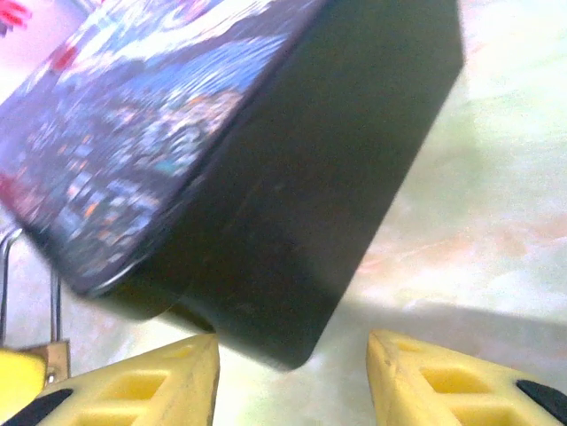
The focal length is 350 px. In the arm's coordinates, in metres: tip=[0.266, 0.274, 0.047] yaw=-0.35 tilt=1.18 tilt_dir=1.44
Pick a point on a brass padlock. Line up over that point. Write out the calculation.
Brass padlock: pixel (54, 352)
Going straight down, the gripper lands at: (342, 378)
Offset right in the image ~ -0.110 m
Offset up in the image ~ 0.016 m
Image right, in the arm's axes = (cos(yaw), sin(yaw)) = (cos(-0.35), sin(-0.35)) = (0.939, -0.343)
Image up, in the arm's axes = (-sin(yaw), cos(yaw)) = (0.343, 0.939)
Move = offset right * image right + offset up * image up = -0.110 * (0.939, -0.343) + 0.016 * (0.343, 0.939) = (-0.098, 0.053) m
Target = tip + move = (0.266, 0.274) + (-0.098, 0.053) = (0.168, 0.327) m
Length of the move = sqrt((-0.098)**2 + 0.053**2) = 0.111 m
Lined up to begin with (within 0.02 m)? 0.111 >= 0.02, so no
